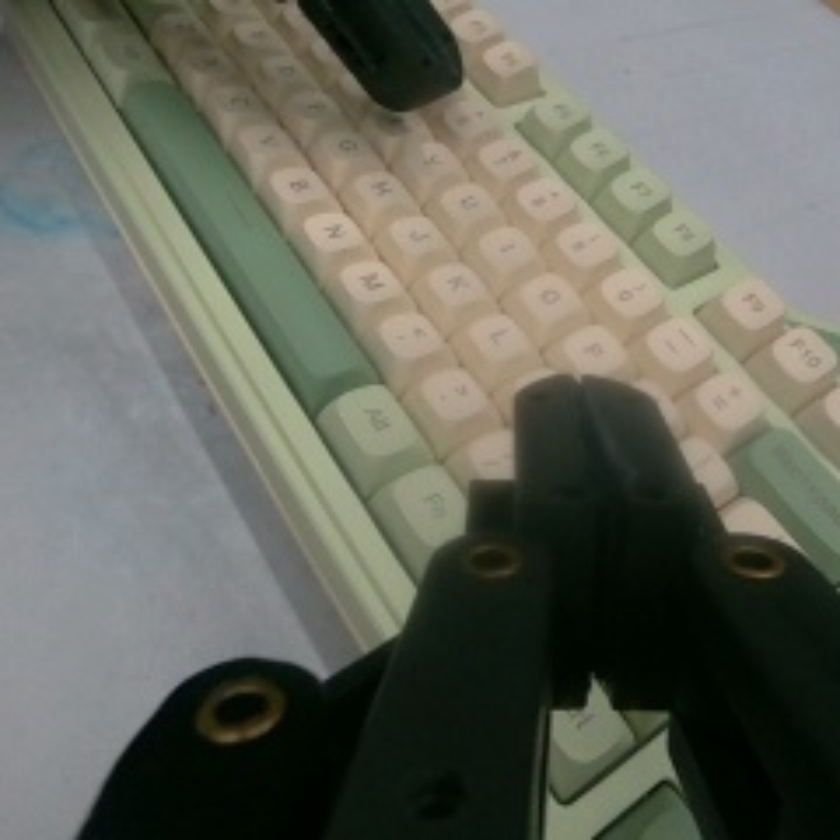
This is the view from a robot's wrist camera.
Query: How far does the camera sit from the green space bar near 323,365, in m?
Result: Around 0.169 metres.
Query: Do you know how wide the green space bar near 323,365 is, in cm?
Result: Around 1.6 centimetres.
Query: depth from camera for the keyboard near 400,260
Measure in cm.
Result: Around 19.4 centimetres.
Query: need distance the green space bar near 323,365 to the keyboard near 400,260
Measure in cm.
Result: Around 4.0 centimetres.
